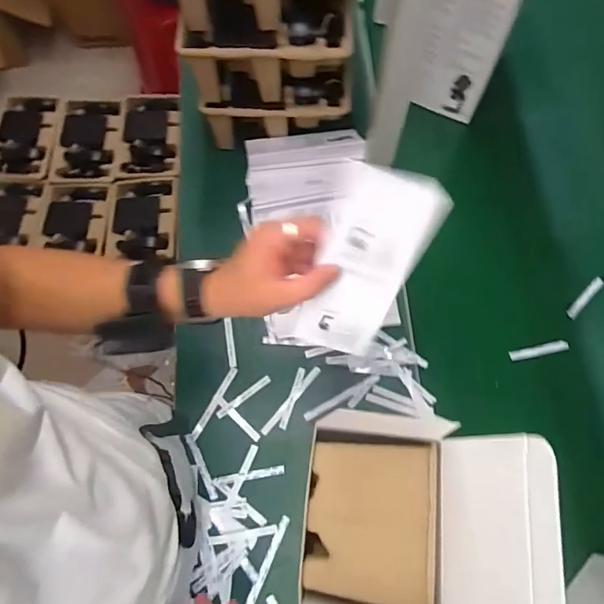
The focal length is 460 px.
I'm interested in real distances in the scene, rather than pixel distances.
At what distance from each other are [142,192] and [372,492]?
2.759 feet

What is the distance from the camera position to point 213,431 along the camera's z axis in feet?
2.104

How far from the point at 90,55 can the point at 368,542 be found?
202.7 cm

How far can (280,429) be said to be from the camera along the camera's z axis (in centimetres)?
64.0

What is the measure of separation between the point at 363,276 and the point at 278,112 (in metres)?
0.398

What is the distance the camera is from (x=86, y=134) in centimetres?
106.3

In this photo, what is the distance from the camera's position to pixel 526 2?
777 mm

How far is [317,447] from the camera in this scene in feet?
1.433

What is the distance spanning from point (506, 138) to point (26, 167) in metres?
1.013

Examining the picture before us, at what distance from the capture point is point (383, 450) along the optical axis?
42.8 cm

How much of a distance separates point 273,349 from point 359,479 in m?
0.288

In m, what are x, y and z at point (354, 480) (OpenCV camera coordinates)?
(0.048, 0.163, 0.423)

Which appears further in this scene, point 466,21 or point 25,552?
point 466,21

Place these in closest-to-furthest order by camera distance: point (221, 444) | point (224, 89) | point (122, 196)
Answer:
point (221, 444), point (224, 89), point (122, 196)

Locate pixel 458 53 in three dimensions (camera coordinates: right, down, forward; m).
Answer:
(0.233, -0.370, 0.688)

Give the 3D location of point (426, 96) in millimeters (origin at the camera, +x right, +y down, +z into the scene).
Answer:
(213, -351, 790)

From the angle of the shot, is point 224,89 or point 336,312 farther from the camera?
point 224,89

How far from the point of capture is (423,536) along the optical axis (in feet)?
1.295

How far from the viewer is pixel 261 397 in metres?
0.657

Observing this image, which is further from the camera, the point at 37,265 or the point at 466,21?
the point at 466,21

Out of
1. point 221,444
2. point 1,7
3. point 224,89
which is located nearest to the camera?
point 221,444

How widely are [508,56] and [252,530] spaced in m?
0.885

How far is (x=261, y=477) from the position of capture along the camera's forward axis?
2.033 ft
